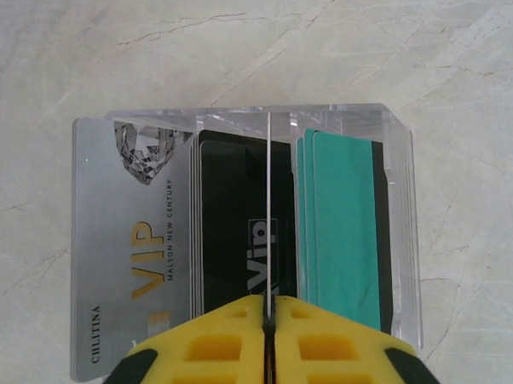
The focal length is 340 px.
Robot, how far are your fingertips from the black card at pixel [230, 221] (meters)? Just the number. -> 0.034
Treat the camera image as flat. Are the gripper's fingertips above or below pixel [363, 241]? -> below
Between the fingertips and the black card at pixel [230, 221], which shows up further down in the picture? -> the fingertips
